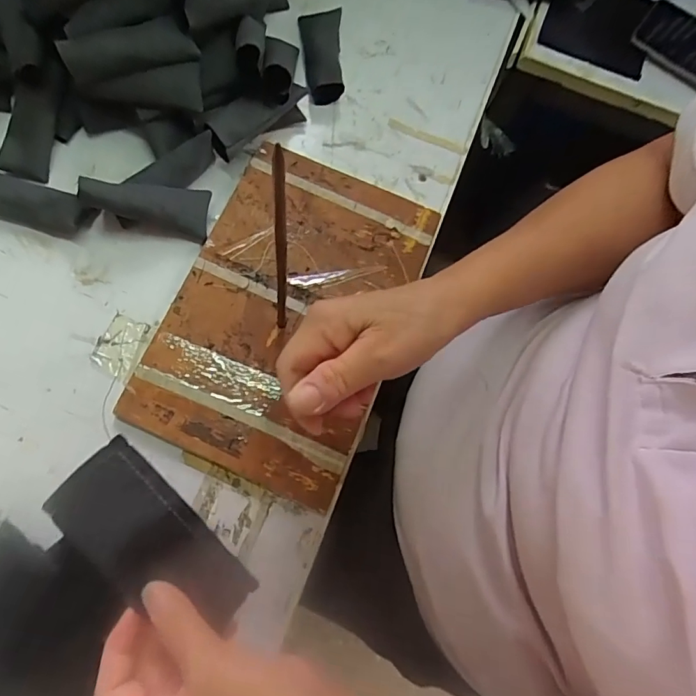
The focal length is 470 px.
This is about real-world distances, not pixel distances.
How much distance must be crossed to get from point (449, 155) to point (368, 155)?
0.079 m

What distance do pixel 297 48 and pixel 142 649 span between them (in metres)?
0.499

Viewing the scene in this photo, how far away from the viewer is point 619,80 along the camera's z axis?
0.500 m

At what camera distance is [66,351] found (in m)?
0.357

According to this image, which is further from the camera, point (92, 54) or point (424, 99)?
point (424, 99)

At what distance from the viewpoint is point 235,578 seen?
9.94 inches

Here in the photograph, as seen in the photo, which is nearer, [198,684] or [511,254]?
[198,684]

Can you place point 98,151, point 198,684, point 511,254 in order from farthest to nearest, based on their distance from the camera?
point 98,151 → point 511,254 → point 198,684

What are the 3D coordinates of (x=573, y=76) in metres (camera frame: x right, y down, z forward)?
(0.229, -0.283, 0.504)

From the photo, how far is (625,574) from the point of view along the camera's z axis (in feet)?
0.733

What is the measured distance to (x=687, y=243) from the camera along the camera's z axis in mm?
243

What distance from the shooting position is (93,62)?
336mm

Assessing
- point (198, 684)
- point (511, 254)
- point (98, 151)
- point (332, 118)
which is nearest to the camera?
point (198, 684)

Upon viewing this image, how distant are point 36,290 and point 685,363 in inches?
16.93

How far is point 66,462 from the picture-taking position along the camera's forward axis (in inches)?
13.33

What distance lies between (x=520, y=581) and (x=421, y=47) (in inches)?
18.65

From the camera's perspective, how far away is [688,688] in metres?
0.193

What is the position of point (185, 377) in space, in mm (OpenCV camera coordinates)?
(-129, 22, 359)

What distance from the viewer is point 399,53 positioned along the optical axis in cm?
46.9

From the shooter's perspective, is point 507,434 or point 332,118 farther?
point 332,118

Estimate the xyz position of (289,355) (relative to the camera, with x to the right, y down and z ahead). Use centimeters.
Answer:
(-3.4, 0.3, 26.4)

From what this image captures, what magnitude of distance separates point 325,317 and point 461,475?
0.542 ft

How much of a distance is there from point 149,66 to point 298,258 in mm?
205
